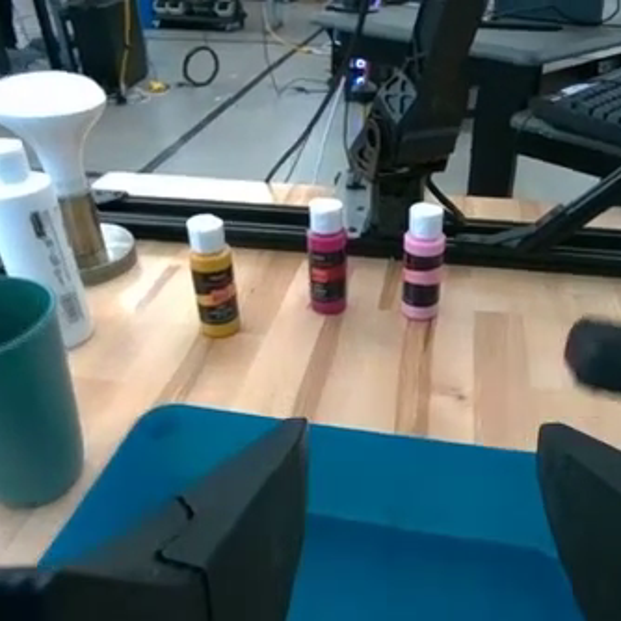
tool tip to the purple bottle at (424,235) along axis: 15.4 inches
